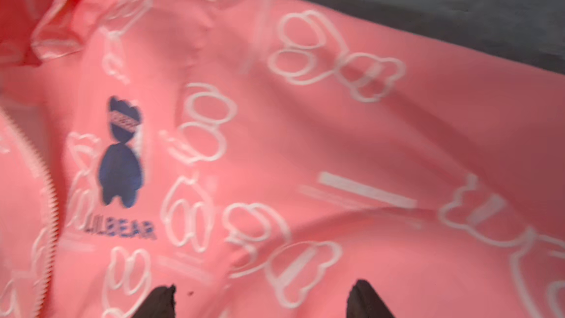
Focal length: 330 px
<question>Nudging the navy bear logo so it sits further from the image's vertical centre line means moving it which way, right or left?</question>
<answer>left</answer>
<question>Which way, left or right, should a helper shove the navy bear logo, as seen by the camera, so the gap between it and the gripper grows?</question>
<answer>left</answer>
